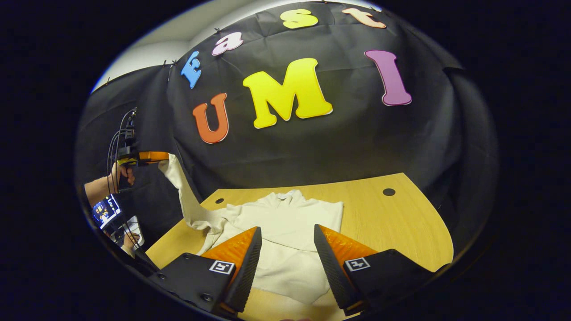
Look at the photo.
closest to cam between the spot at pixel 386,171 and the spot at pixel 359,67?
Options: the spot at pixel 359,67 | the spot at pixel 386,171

the spot at pixel 359,67

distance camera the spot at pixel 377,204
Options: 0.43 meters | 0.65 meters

0.43 meters

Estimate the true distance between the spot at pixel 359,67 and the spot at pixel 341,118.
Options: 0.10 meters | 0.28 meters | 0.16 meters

0.28 meters

